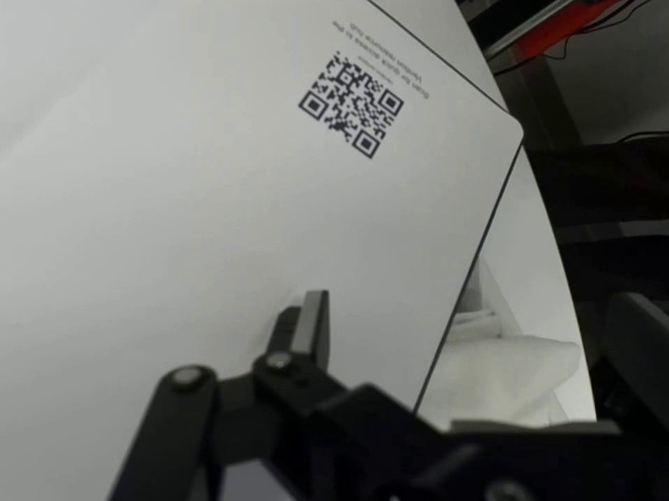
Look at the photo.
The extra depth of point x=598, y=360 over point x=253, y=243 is 1391 millimeters.
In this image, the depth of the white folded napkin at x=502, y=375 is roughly 201 millimeters.
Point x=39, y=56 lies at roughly 169 millimeters from the camera.
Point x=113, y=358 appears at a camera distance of 155 millimeters.
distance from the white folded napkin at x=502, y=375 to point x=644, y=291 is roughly 1230 millimeters
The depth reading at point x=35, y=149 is 161 millimeters.
